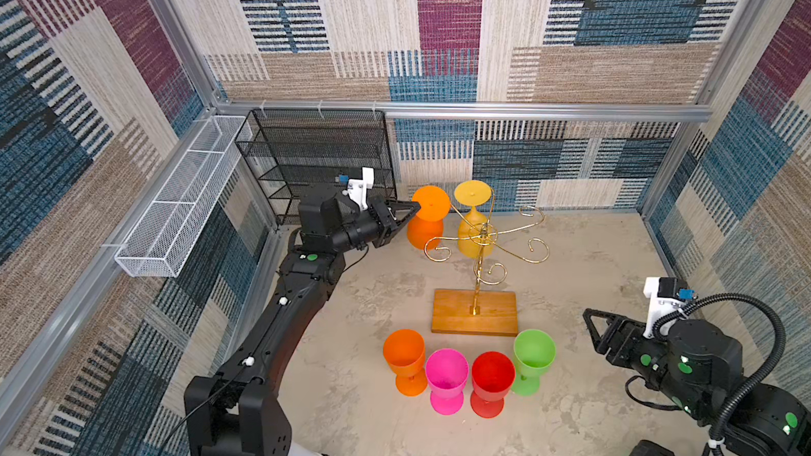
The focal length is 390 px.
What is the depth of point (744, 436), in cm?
42.3
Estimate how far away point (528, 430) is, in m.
0.829
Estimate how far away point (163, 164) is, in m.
0.790
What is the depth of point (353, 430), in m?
0.835
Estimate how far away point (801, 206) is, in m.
0.722
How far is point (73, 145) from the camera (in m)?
0.597
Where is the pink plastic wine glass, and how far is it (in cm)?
(447, 369), 81.7 cm
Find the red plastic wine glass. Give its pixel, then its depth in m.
(493, 372), 0.780 m
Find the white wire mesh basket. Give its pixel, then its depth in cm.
(159, 245), 71.3 cm
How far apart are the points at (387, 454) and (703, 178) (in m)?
1.012
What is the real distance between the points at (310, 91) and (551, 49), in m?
0.575
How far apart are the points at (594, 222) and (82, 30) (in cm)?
123.6
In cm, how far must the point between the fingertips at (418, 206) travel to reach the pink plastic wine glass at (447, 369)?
34.7
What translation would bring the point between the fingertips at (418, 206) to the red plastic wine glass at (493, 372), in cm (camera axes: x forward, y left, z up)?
3.1, -14.9, -33.0
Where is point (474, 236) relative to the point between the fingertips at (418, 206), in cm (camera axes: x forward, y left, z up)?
0.4, -11.0, -5.9
